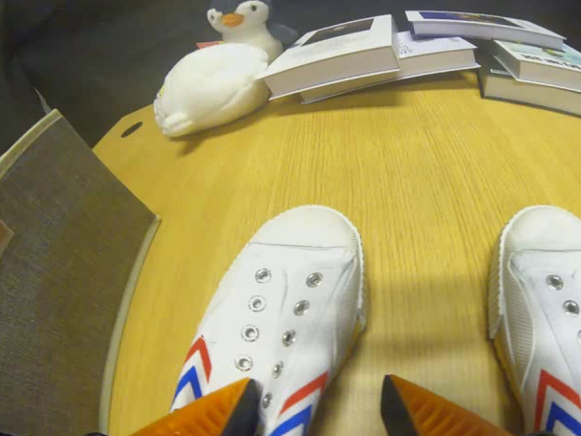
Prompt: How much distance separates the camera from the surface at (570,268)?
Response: About 104 mm.

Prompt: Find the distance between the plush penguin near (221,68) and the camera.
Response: About 356 mm.

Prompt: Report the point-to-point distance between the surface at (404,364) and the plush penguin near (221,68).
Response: About 409 mm.

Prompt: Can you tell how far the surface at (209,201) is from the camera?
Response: About 310 mm.

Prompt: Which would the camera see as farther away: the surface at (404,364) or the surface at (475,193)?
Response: The surface at (475,193).

